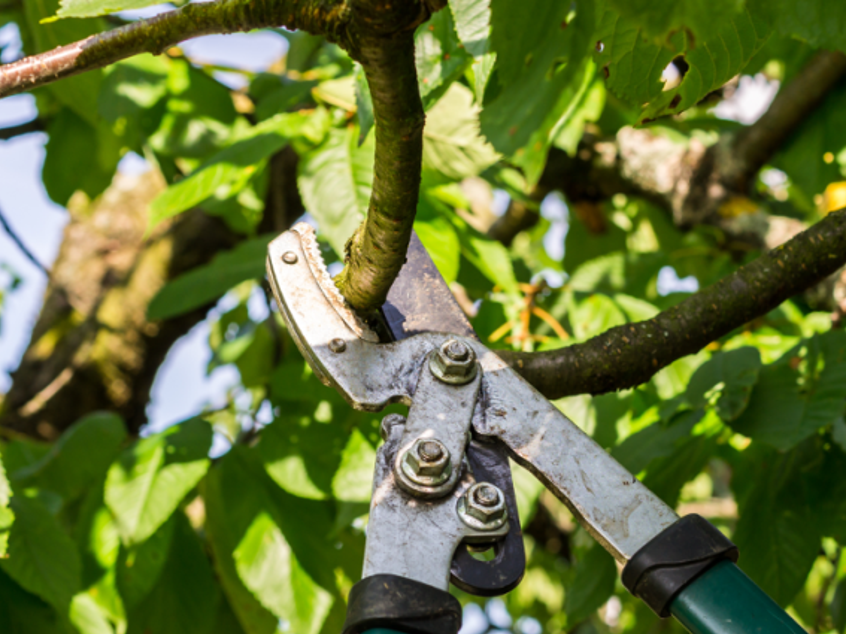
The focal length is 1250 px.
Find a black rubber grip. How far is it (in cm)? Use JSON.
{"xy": [675, 561], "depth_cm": 38.2}
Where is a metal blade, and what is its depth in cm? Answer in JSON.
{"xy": [484, 457], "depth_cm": 42.1}
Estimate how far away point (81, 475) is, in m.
0.701
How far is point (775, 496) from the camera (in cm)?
55.8
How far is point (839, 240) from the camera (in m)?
0.448
